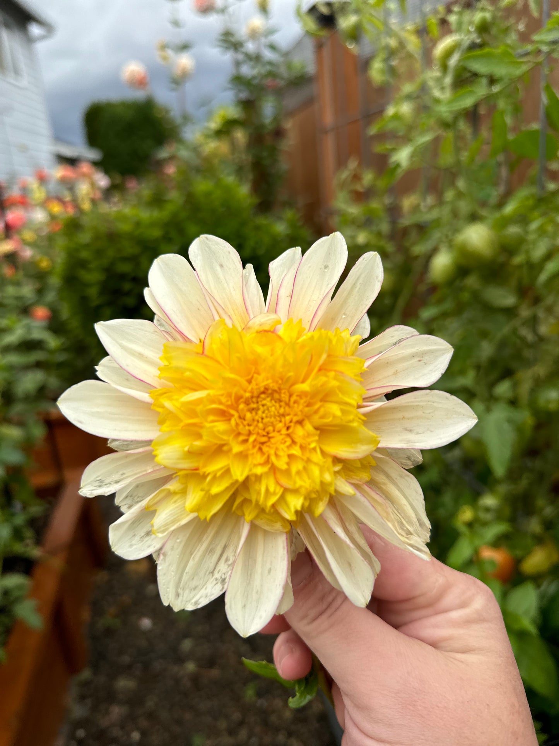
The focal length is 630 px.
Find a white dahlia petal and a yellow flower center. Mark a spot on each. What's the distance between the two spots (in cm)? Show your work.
White dahlia petal: at (420, 420), depth: about 18.6 cm
Yellow flower center: at (262, 421), depth: about 18.2 cm
Offset across the image: about 4.7 cm
Depth offset = 18.6 - 18.2 = 0.4 cm
Distance = sqrt(offset across the image^2 + depth offset^2) = sqrt(4.7^2 + 0.4^2) = 4.7 cm
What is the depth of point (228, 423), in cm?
18.2
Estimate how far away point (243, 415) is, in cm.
18.3
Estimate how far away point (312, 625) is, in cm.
22.1
